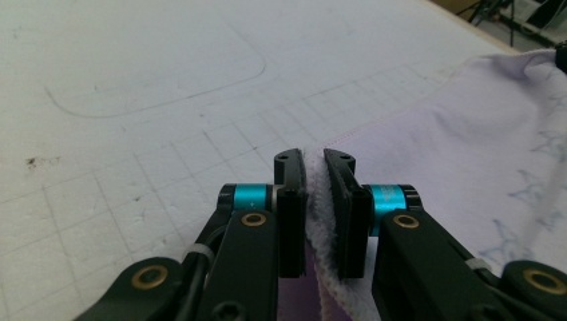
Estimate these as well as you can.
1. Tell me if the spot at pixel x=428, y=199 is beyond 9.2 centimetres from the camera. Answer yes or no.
Yes
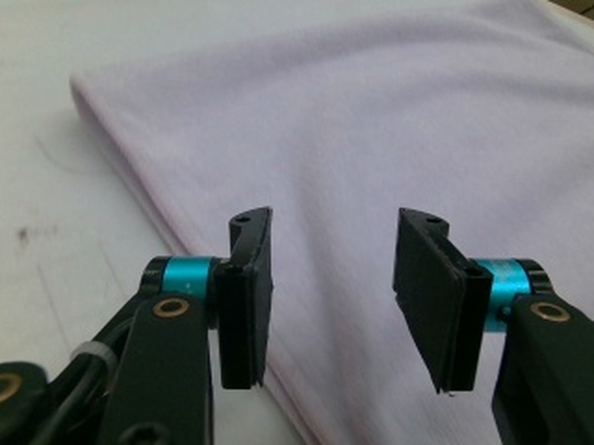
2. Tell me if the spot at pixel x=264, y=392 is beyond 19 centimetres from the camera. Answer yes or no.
No
